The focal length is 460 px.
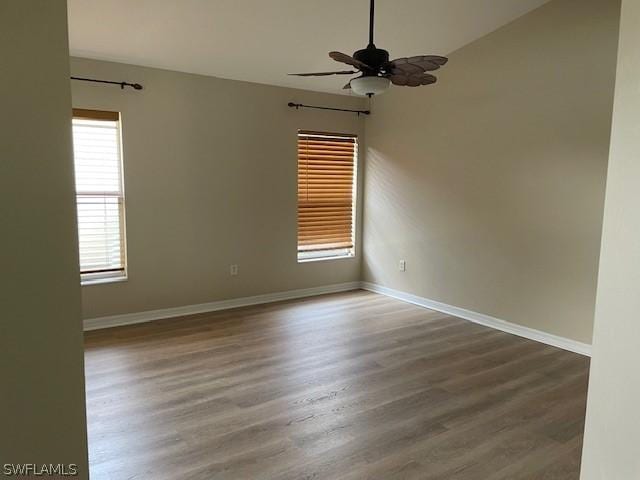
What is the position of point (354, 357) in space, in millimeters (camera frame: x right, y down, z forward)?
(273, 930, 3641)

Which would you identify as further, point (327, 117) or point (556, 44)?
point (327, 117)

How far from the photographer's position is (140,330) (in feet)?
13.9

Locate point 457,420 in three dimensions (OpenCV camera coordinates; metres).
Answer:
(0.80, 1.05, 2.68)

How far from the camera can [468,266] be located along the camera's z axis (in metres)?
4.64

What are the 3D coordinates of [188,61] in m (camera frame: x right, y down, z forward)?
(-1.23, -1.67, 4.29)

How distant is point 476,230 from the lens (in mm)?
4539

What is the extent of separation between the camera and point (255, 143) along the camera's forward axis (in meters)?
4.98

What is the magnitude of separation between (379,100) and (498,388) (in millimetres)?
3658

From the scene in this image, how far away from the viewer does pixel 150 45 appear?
3.91m

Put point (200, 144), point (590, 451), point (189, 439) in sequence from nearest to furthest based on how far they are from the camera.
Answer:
1. point (590, 451)
2. point (189, 439)
3. point (200, 144)

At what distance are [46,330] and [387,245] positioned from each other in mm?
4636

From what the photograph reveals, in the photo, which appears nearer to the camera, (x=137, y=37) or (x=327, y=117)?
(x=137, y=37)

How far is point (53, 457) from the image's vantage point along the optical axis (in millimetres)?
1318

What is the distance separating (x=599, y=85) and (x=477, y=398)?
2.55 m

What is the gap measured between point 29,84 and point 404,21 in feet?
11.3

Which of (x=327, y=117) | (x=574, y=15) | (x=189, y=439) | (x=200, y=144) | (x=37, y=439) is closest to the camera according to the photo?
(x=37, y=439)

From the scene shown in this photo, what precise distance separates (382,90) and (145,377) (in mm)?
2496

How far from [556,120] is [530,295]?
152cm

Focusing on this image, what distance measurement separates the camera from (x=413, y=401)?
2.91 meters

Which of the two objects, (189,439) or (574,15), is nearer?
(189,439)

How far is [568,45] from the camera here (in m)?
3.72

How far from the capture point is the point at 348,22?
3854 millimetres
